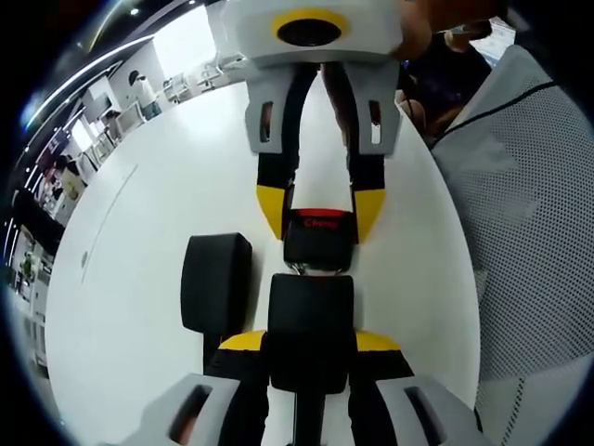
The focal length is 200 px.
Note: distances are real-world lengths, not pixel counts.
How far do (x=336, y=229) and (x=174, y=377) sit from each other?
0.623ft

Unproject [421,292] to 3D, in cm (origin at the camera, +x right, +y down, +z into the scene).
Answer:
(9.2, 4.3, 13.3)

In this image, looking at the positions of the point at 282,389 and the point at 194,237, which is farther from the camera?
the point at 194,237

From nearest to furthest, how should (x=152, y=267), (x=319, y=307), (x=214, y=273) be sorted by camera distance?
(x=319, y=307) → (x=214, y=273) → (x=152, y=267)

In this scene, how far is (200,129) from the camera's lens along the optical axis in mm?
309

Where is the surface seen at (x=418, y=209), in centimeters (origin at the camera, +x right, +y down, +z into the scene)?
(11.0, -2.8, 17.1)

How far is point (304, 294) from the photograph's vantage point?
10.8cm

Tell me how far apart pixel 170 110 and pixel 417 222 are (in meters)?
0.85

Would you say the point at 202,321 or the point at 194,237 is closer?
the point at 202,321

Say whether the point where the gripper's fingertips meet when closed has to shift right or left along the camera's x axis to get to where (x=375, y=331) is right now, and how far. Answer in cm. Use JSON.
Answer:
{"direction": "right", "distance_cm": 4.6}

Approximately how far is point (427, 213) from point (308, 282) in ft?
0.46

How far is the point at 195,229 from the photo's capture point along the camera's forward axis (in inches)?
7.21

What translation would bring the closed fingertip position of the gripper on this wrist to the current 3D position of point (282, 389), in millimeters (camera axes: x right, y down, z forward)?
(-17, 28, -28)

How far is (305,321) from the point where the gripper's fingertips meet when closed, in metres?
0.02

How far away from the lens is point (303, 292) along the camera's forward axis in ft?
0.36

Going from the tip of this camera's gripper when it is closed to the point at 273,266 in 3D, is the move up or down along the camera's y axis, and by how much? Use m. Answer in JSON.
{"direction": "up", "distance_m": 0.035}

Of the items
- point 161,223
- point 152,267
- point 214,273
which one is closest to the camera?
point 214,273

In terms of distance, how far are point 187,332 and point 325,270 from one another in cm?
12.9

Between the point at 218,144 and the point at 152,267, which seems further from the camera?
the point at 218,144

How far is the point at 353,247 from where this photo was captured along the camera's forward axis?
0.518 ft

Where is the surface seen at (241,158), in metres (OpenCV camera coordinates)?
(-0.084, -0.103, 0.232)

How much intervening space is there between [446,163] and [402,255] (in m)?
0.15

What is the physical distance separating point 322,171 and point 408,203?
0.10m

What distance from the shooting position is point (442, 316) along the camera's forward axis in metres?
0.12

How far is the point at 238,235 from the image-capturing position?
0.456ft

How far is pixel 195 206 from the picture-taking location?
0.652 ft

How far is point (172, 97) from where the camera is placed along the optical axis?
7.121 ft
